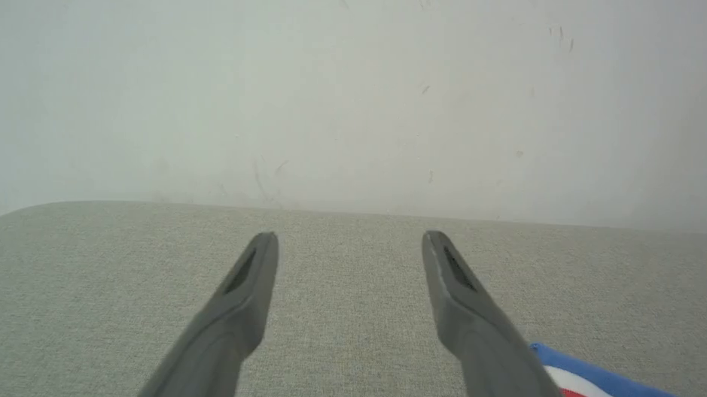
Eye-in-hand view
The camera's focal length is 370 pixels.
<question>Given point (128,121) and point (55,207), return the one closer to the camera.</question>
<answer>point (55,207)</answer>
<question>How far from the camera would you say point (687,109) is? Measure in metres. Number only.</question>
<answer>0.475</answer>
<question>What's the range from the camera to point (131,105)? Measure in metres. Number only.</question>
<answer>0.486</answer>
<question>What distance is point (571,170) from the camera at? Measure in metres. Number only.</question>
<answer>0.527</answer>
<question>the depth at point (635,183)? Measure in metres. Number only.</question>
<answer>0.537</answer>
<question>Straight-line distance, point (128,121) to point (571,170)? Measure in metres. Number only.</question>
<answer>0.624</answer>
